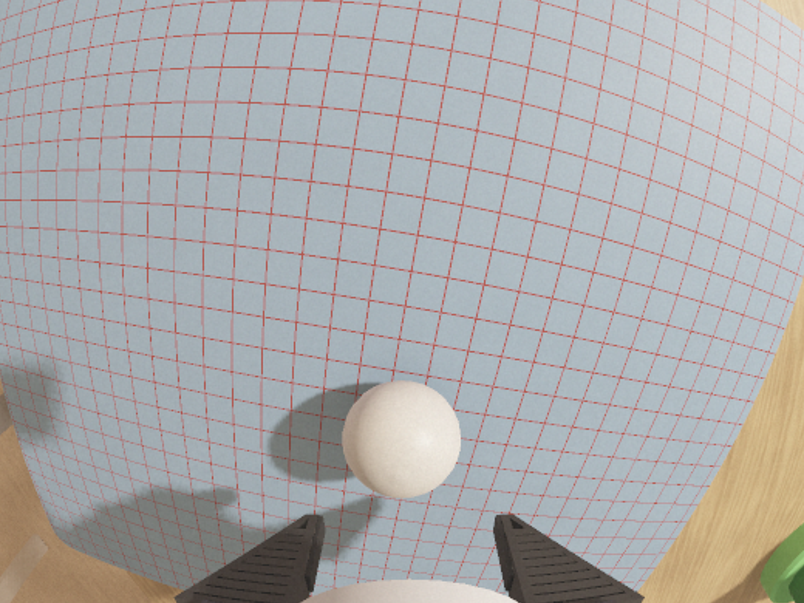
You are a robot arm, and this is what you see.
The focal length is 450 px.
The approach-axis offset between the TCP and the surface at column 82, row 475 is 4.9 cm.
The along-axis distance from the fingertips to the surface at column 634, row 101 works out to 3.7 cm.
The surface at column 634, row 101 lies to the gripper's right.
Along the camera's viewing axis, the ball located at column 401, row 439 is 13.9 cm out.
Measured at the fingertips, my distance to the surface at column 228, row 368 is 9.6 cm.
